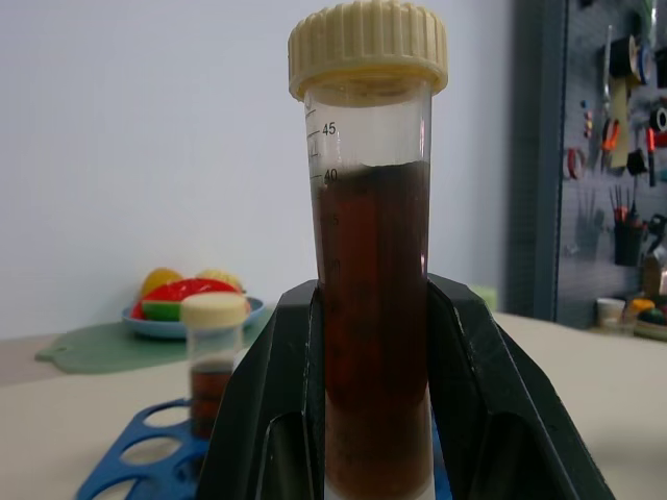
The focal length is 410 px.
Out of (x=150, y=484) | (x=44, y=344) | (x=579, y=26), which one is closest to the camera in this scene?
(x=150, y=484)

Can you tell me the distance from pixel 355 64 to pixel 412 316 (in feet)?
0.164

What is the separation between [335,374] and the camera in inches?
3.59

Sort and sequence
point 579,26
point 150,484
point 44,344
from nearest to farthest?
point 150,484 < point 44,344 < point 579,26

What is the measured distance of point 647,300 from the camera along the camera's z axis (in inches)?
48.29

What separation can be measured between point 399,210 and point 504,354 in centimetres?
3.2

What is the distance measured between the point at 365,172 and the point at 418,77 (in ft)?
0.067

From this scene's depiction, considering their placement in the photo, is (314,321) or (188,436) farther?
(188,436)

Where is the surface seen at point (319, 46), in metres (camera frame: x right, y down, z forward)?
(-0.002, -0.038, 0.075)

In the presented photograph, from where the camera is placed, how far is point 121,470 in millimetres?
192

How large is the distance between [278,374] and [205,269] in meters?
0.673

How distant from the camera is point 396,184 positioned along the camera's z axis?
0.264 feet

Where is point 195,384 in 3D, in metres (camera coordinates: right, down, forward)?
(-0.074, 0.072, 0.223)

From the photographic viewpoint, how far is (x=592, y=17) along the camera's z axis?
114.9 centimetres

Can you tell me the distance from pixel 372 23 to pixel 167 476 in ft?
0.665

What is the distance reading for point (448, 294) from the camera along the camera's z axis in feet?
0.269

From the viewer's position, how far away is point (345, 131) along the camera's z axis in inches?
3.17

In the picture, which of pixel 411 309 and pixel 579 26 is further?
pixel 579 26

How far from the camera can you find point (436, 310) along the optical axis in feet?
0.271

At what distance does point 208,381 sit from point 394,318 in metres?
0.167

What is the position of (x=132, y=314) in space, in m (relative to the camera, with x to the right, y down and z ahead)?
(-0.259, 0.080, 0.535)

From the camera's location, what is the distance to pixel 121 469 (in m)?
0.193
